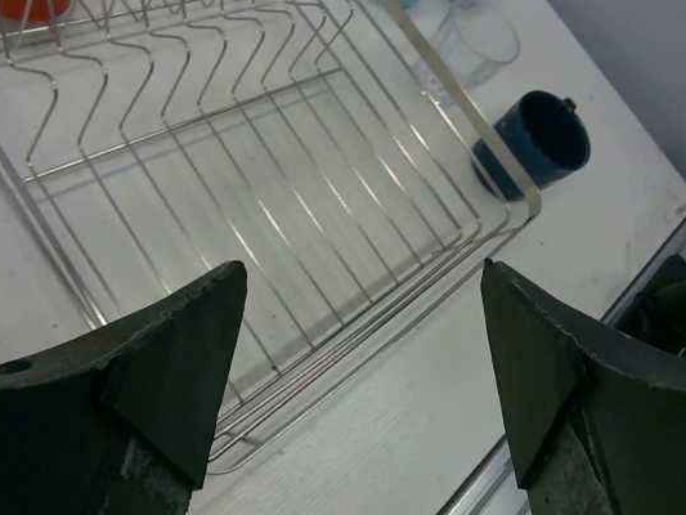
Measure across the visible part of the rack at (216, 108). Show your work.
Physical size ≈ 32.5 cm
Opposite edges: (52, 265), (394, 2)
Size in pixels = √((394 - 52)² + (265 - 2)²) = 431 px
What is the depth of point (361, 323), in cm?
40.5
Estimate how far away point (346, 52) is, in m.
0.52
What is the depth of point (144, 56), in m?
0.41
